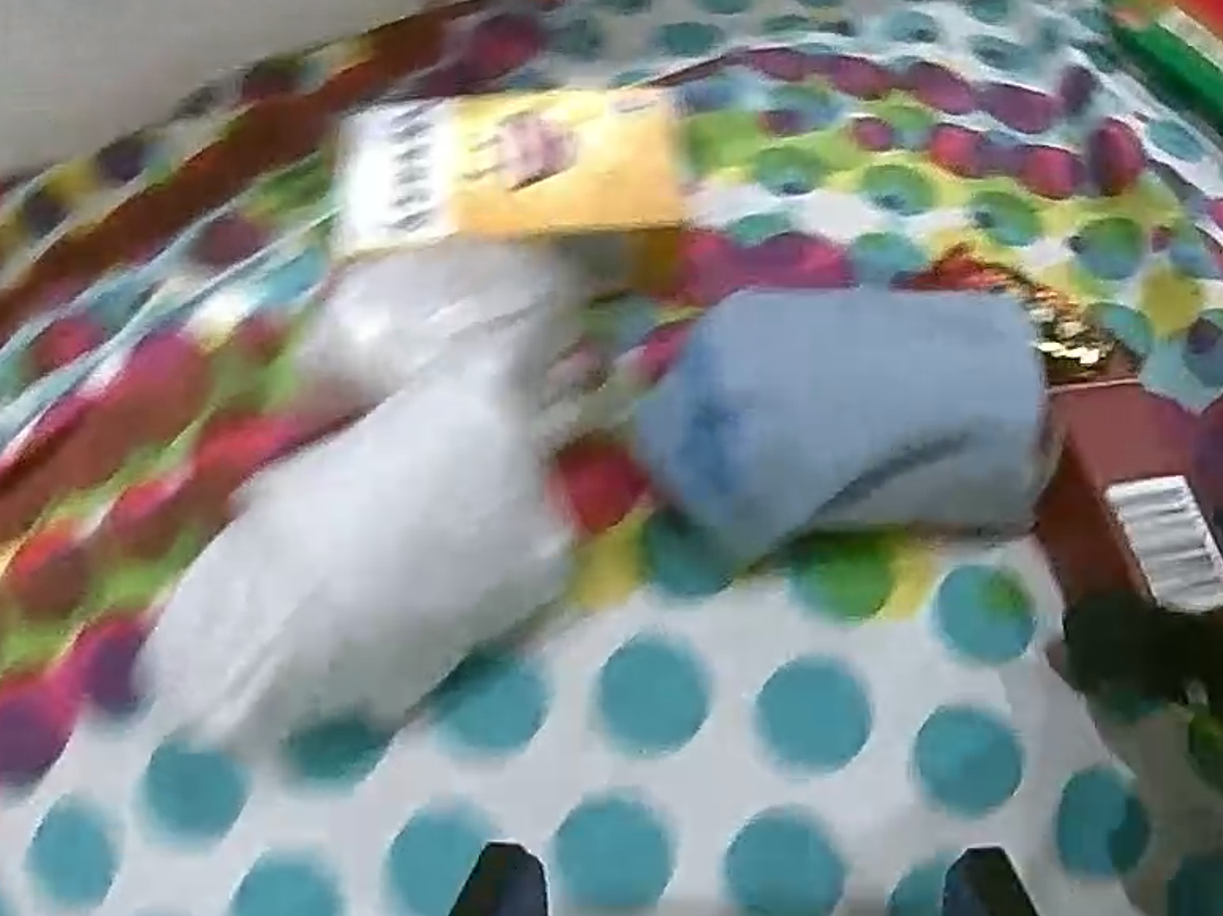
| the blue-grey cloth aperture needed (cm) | 5.0 |
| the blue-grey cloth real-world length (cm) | 8.4 |
